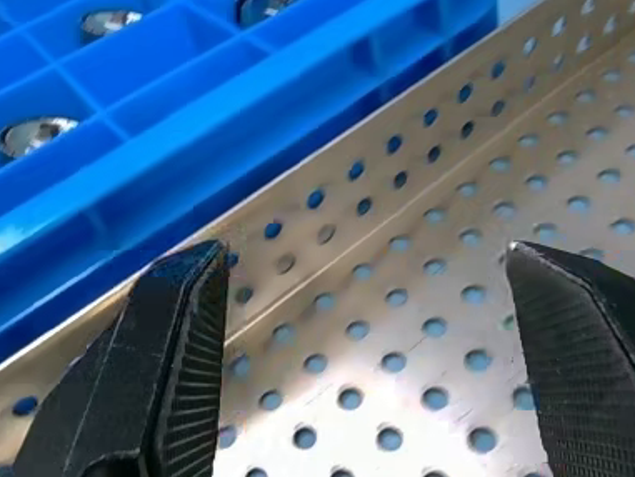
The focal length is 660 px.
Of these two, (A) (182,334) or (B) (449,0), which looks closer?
(A) (182,334)

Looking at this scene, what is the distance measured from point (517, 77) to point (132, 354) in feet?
0.568

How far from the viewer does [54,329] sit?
145 millimetres

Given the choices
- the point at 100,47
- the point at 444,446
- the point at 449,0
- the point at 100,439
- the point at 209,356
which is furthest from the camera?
the point at 100,47

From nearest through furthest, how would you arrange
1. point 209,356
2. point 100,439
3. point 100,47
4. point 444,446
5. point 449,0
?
point 100,439 → point 209,356 → point 444,446 → point 449,0 → point 100,47

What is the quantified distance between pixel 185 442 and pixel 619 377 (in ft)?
0.154

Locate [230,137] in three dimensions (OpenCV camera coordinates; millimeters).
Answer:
(-23, -26, 169)

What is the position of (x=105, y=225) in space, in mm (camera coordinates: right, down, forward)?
(-51, -3, 156)

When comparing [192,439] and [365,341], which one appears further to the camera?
[365,341]

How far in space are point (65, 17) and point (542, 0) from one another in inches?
8.10

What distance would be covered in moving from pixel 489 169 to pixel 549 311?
11.6 cm

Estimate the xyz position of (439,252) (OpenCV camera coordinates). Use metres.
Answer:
(0.034, 0.004, 0.185)

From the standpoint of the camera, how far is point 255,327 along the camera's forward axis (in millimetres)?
178

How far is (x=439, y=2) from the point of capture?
192mm

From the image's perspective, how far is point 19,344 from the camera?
0.153m

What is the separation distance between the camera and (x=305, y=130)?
181 millimetres

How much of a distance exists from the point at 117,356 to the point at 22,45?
25.6 centimetres

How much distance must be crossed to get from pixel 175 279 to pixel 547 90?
173 millimetres

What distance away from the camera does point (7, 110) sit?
240mm

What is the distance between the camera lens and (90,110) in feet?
0.739

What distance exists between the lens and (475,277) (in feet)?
0.581

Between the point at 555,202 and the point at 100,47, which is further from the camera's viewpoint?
the point at 100,47

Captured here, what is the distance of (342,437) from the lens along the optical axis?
0.508ft
